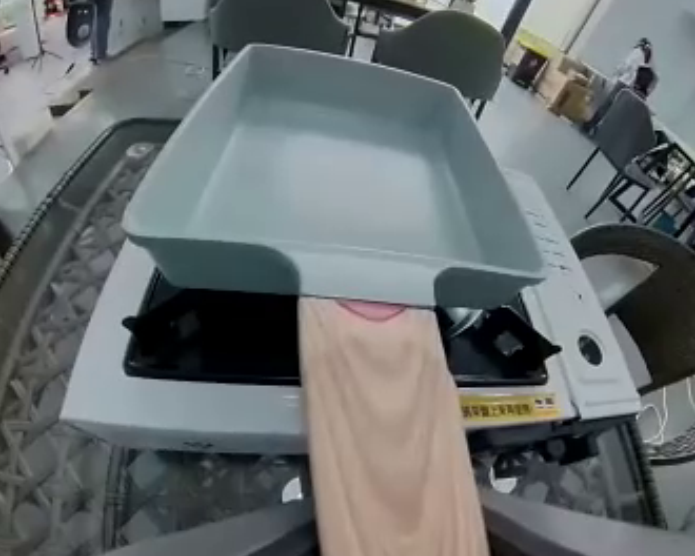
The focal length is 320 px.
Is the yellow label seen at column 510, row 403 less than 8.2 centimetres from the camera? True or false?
False.
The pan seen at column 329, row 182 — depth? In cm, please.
15.3 centimetres.
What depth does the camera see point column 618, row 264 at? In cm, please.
167.0 centimetres.
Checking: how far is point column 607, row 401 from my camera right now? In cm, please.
15.2 centimetres.
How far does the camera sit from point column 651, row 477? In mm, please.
189 millimetres.
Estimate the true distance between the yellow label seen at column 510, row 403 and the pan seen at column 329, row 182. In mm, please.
148 millimetres.
